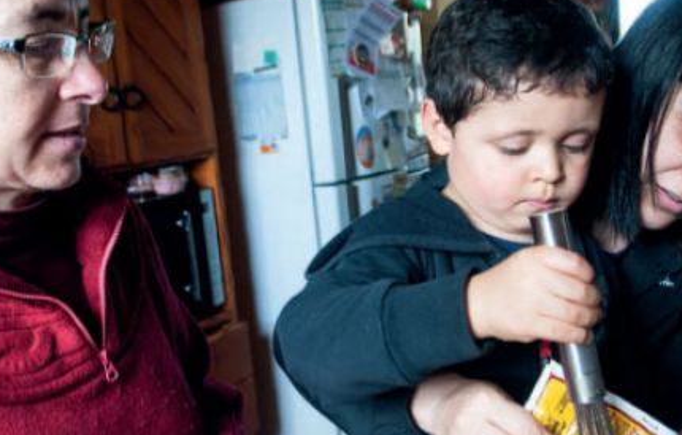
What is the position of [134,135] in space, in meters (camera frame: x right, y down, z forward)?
(-0.55, -0.22, 1.94)

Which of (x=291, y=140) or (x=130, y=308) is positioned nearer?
(x=130, y=308)

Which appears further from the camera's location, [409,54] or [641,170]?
[409,54]

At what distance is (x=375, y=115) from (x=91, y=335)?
5.49 feet

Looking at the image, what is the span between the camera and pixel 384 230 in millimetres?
714

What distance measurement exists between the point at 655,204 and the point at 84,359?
62 cm

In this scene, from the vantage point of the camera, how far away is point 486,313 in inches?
20.9

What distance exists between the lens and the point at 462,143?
28.0 inches

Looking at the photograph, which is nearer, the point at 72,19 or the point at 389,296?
the point at 389,296

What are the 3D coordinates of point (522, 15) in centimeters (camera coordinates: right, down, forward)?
(17, -19, 69)

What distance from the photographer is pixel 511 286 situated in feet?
1.67

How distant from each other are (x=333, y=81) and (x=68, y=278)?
1.47 m

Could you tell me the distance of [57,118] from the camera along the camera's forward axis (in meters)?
0.72

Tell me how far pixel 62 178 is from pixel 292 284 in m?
1.63

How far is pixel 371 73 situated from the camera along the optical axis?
2316mm

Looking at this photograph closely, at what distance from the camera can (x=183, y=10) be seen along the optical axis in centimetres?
213

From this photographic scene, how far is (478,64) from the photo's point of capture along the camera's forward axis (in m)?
0.67

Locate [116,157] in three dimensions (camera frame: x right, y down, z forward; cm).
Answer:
(-58, -15, 190)

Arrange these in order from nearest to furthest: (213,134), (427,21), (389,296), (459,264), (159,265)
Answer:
(389,296)
(459,264)
(159,265)
(213,134)
(427,21)

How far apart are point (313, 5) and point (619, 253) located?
151 cm

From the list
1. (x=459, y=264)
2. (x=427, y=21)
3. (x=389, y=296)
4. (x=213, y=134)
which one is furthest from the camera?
(x=427, y=21)

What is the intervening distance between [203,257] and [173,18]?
27.3 inches

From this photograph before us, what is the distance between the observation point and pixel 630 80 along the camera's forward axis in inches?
29.6
